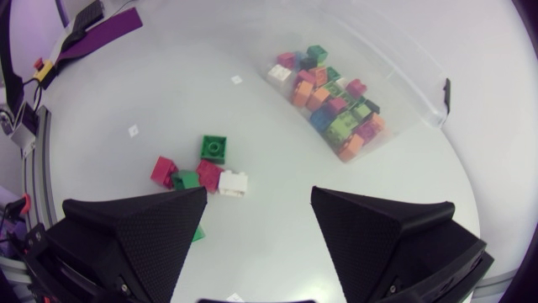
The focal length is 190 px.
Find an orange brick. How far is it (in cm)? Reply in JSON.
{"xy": [303, 91], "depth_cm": 27.0}
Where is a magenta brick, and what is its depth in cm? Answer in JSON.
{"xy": [356, 87], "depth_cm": 18.6}
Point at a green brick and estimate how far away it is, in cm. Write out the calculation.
Location: (213, 144)
Endpoints: (201, 148), (225, 150)
Size in pixels = sqrt((225 - 201)^2 + (150 - 148)^2) = 24 px
True size: about 3.2 cm
Depth = focal length * true size / size in pixels = 190 * 3.2 / 24 = 25.3 cm
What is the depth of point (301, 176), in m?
0.26
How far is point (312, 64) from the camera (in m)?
0.22
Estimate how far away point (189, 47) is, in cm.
36.3
